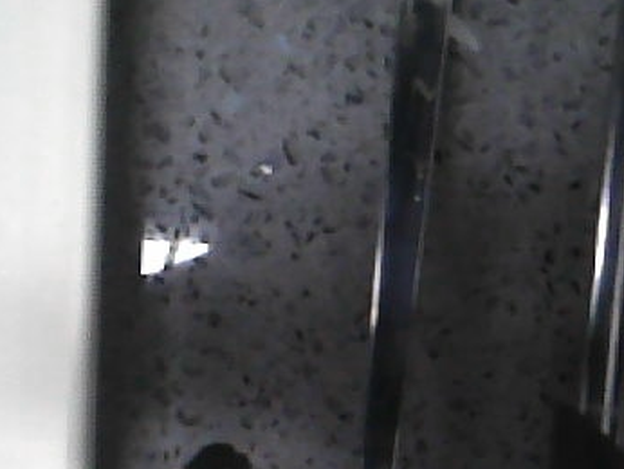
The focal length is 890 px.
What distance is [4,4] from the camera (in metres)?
0.139

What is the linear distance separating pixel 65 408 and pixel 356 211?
0.057m

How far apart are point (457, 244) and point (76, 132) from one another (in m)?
0.062

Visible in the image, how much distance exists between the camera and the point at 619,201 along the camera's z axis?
0.140 m

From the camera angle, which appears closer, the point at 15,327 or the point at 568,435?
the point at 568,435

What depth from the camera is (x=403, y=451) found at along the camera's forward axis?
15.0 cm

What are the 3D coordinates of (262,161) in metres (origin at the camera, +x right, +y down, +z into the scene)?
(-0.008, -0.012, 0.143)

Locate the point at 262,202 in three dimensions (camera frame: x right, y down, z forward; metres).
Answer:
(-0.008, -0.005, 0.144)

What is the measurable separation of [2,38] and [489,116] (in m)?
0.075

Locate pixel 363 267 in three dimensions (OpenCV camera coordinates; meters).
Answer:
(0.008, 0.005, 0.145)

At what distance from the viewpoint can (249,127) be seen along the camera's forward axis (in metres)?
0.142

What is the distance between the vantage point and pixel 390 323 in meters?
0.146

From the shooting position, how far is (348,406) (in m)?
0.149

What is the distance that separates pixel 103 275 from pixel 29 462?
0.113ft

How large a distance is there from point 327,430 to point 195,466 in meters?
0.047

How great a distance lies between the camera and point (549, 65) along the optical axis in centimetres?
13.8

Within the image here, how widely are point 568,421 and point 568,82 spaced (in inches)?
2.14

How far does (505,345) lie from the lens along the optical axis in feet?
0.480

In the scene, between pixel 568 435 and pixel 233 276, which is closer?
pixel 568 435

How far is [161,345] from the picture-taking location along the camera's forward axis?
0.488 ft

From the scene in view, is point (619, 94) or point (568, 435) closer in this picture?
point (568, 435)
